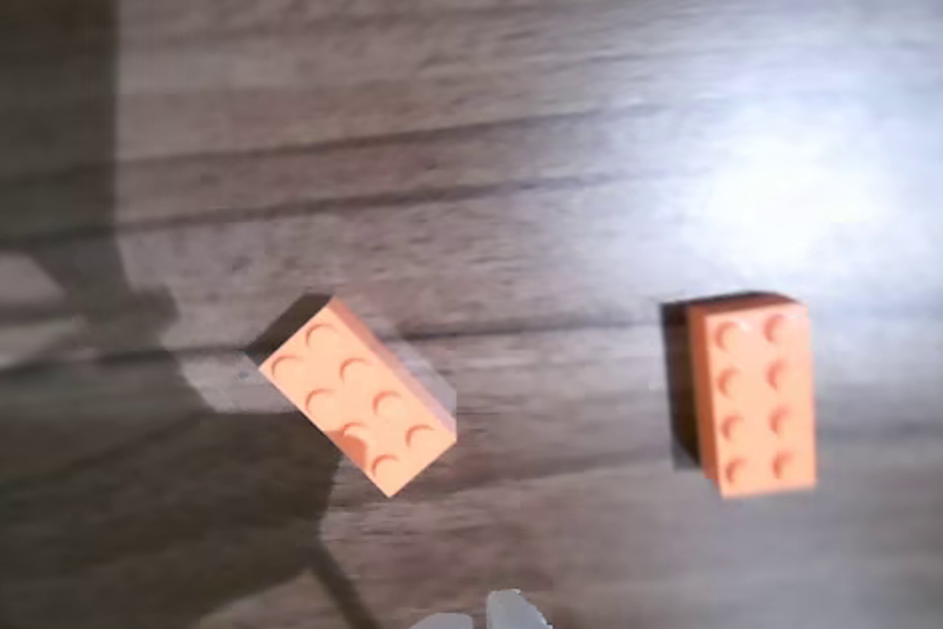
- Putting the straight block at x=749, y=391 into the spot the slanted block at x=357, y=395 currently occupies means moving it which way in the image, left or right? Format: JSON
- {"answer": "left"}
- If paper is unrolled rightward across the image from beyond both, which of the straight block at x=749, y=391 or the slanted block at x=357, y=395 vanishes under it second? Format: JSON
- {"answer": "the straight block"}
